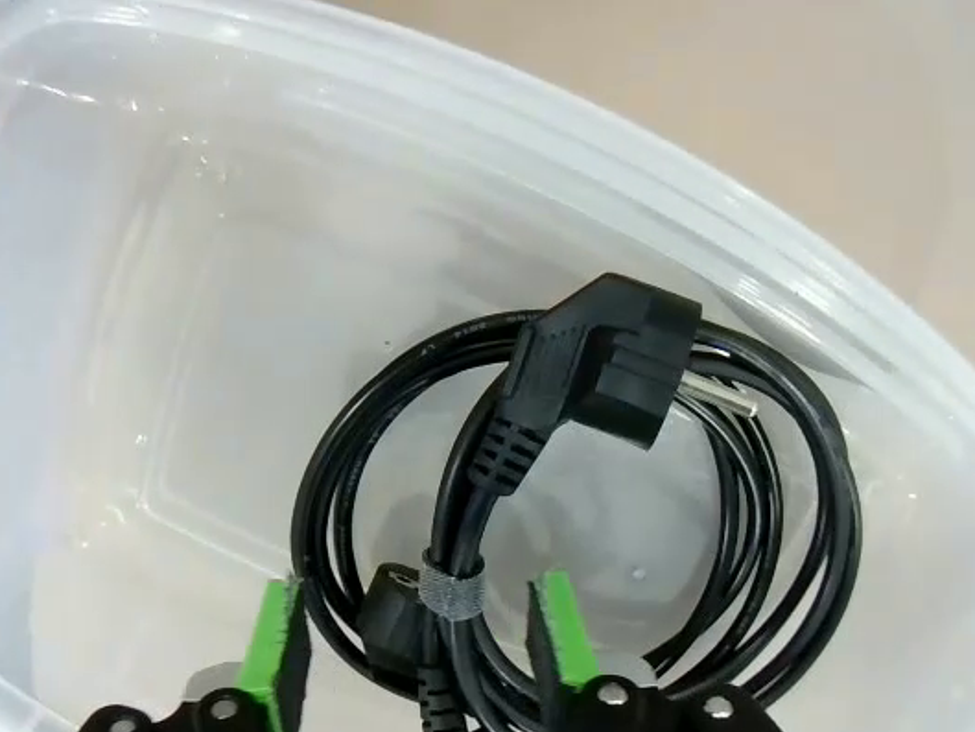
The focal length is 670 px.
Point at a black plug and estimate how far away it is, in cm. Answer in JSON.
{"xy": [599, 362], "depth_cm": 14.9}
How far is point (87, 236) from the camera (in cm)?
17.7
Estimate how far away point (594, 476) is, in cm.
22.4
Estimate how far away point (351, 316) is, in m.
0.208
